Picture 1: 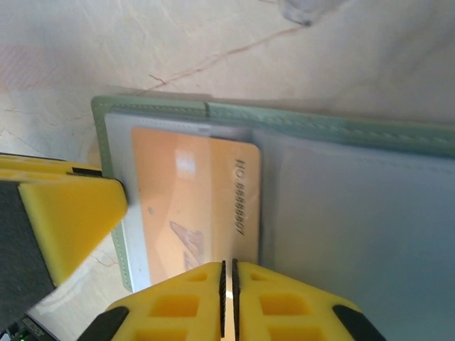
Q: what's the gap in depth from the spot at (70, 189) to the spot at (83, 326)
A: Around 0.152 m
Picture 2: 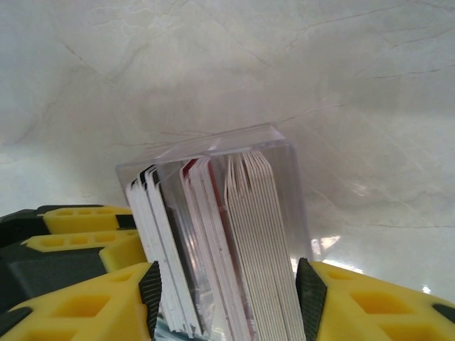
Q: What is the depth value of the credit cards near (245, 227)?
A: Around 0.109 m
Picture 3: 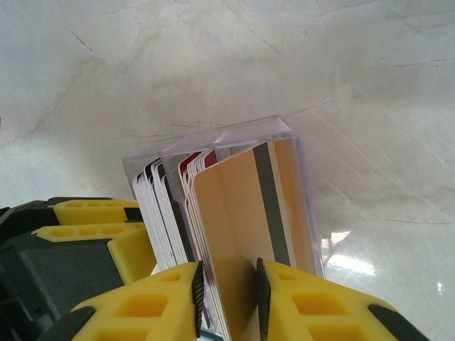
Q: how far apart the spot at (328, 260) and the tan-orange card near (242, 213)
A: Around 0.095 m
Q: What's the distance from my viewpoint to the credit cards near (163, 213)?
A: Around 0.133 m
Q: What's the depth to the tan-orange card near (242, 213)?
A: Around 0.098 m
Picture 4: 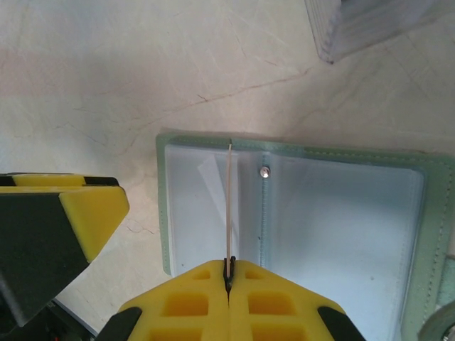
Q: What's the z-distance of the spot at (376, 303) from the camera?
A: Around 0.127 m
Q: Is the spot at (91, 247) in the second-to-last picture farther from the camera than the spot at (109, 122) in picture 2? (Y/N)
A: N
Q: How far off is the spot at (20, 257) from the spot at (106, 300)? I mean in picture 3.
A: Around 0.079 m
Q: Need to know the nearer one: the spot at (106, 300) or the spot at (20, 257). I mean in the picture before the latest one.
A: The spot at (106, 300)
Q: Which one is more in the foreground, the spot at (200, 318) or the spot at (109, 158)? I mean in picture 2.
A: The spot at (200, 318)
